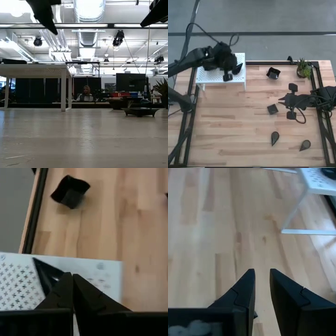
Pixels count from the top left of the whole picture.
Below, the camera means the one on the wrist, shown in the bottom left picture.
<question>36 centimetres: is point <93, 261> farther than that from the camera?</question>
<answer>No.</answer>
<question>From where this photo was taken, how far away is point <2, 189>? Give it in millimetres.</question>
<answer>Point <2, 189> sits about 1595 millimetres away.</answer>
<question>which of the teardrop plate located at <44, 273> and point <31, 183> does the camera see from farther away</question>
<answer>That would be point <31, 183>.</answer>
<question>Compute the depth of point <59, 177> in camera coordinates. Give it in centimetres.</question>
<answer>Somewhere near 47.0 centimetres.</answer>
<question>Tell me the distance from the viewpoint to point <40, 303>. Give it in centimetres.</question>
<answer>That's 6.1 centimetres.</answer>
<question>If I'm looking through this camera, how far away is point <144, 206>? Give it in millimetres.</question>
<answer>411 millimetres.</answer>
